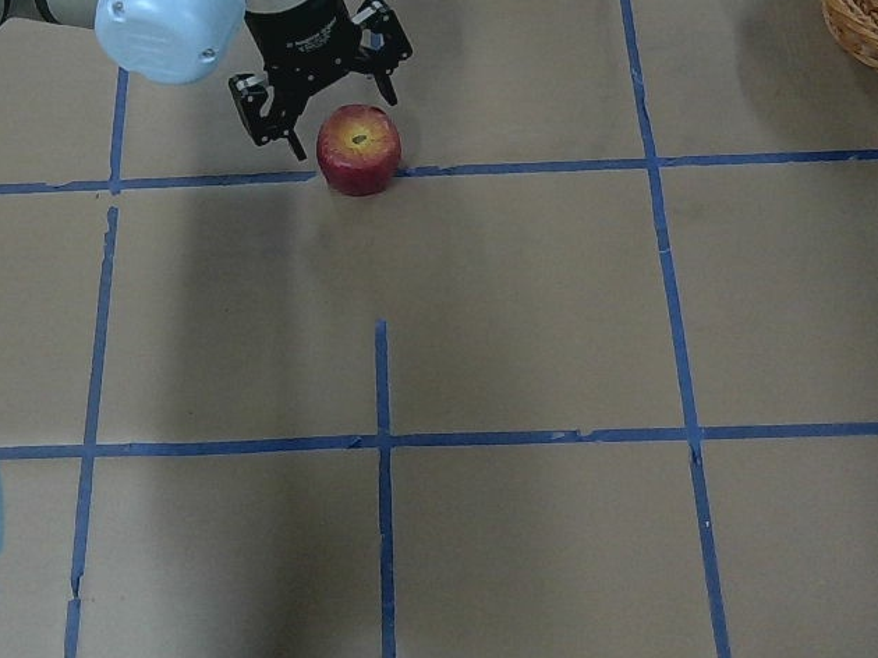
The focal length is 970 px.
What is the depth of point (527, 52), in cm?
92.9
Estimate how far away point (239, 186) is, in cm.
88.4
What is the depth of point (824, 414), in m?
0.78
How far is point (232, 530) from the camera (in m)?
0.77
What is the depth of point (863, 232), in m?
0.83
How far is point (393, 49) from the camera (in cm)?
79.3
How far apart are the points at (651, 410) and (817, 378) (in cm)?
14.0
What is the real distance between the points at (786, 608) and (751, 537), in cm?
5.3
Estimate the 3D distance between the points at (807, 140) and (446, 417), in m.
0.41
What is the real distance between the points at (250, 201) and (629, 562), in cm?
43.0
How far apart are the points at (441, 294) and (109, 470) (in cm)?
30.8
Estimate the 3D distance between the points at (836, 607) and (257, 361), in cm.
47.9
